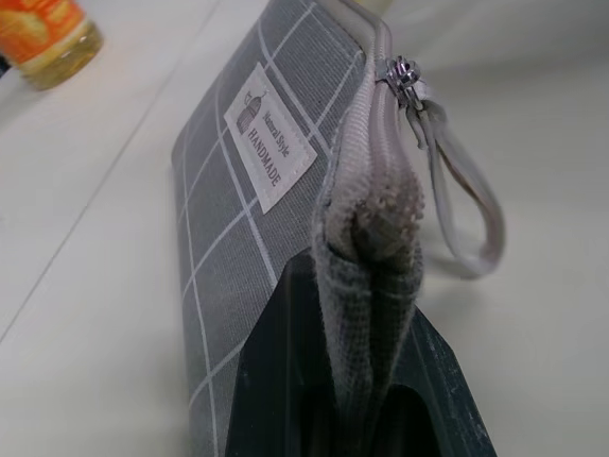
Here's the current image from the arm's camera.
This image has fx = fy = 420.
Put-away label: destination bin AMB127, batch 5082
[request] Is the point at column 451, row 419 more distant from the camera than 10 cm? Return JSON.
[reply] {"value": false}
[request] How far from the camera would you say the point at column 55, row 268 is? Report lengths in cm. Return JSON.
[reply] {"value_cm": 23.4}
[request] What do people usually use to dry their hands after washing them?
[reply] A towel
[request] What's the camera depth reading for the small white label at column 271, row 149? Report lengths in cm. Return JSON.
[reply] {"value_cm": 14.3}
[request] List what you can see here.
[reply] A zipped pouch with a sewn-on label, part of an orange container, a pale surface and a black gripper.
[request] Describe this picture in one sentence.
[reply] A black gripper is at the end of a zipped fabric pouch with a checked pattern, with part of an orange container in the corner of a white surface.
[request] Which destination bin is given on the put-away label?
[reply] AMB127
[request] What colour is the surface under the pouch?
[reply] White
